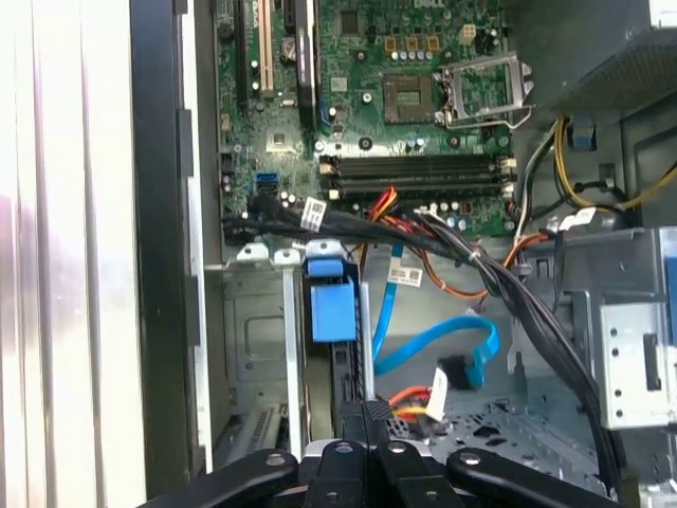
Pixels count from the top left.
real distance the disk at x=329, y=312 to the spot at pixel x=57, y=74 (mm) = 335
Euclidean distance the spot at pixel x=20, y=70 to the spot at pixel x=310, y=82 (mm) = 266
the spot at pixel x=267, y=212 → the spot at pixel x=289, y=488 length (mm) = 215
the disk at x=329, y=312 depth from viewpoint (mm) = 204
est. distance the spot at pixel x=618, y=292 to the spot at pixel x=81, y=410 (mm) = 407
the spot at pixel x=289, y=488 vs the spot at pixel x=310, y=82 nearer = spot at pixel x=289, y=488
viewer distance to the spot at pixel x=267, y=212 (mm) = 294
